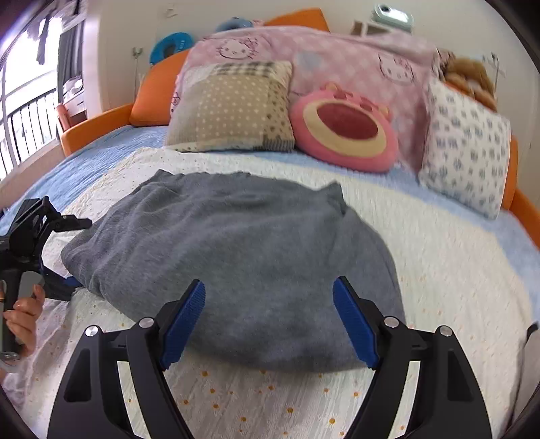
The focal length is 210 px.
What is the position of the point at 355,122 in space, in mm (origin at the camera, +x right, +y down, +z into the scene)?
(220, -267, 465)

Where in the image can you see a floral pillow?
(466,149)

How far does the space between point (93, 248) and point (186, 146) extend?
15.72 inches

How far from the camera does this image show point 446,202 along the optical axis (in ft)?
1.508

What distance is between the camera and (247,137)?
1.704 ft

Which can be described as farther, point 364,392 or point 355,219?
point 355,219

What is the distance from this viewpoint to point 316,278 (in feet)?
0.662

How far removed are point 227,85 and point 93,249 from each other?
1.692 ft

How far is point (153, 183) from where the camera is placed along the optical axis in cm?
35.2

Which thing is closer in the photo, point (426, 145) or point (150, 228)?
point (150, 228)

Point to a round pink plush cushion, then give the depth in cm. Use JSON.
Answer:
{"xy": [344, 132], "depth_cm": 47.4}

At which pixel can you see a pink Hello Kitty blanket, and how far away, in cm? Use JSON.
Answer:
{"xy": [338, 54], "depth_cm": 50.8}

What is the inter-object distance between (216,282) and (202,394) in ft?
0.353

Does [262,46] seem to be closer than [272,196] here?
No

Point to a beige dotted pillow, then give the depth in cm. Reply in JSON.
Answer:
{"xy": [233, 108], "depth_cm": 48.3}

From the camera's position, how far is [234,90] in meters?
0.480

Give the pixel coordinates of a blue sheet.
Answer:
(84, 162)

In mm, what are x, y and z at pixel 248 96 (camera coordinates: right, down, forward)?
(-58, -345, 483)

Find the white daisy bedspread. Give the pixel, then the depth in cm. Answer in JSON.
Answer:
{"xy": [439, 270], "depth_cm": 25.2}

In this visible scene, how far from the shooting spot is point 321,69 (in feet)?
1.784

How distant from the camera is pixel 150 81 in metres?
0.718

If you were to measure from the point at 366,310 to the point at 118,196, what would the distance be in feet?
1.586

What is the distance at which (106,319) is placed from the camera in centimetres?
16.3
